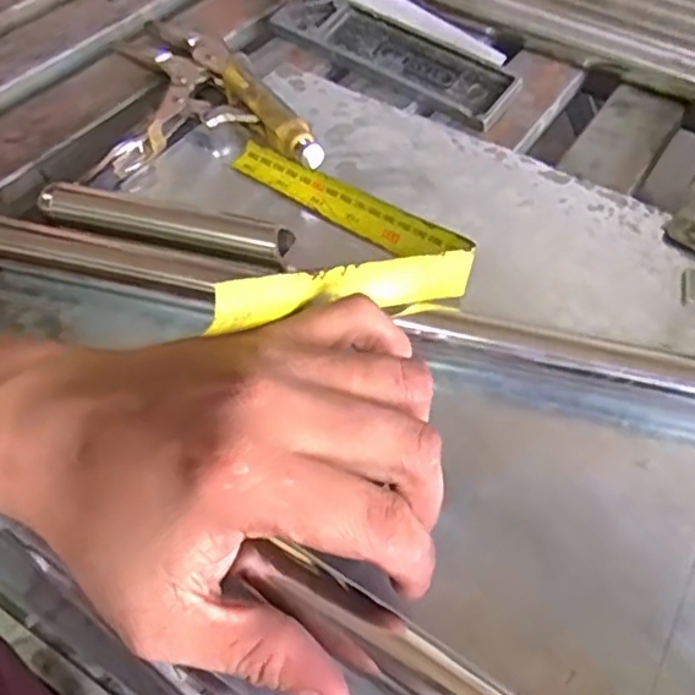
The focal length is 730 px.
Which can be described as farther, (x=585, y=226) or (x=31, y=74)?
(x=31, y=74)

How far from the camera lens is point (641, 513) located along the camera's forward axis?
0.988 ft

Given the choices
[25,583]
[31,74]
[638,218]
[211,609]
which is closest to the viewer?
[211,609]

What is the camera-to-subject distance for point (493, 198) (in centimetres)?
42.1

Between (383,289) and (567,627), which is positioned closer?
(567,627)

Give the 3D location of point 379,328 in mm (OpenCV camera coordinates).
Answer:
(12, -7, 263)

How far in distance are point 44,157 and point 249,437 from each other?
308mm

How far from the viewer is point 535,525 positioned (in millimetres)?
296

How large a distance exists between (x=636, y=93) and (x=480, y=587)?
37.8 cm

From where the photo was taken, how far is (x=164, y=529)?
0.21m

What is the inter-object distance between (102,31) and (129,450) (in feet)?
1.33

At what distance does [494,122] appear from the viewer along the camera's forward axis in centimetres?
47.1

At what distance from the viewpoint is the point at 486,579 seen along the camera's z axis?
0.28m

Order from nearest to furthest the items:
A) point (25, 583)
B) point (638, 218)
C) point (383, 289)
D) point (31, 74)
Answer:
point (383, 289), point (638, 218), point (31, 74), point (25, 583)

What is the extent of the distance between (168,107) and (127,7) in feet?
0.49

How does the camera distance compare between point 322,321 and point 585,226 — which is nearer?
point 322,321

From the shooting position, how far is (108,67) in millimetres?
498

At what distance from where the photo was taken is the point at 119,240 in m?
0.38

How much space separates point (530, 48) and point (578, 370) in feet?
1.02

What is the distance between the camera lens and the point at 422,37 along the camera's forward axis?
0.50 metres

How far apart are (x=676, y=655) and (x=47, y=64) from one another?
50.2 cm

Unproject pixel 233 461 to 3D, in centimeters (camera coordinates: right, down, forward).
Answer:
(-3.2, 3.2, 20.4)

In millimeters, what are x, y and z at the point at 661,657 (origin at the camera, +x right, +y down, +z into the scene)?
(115, 113, 263)
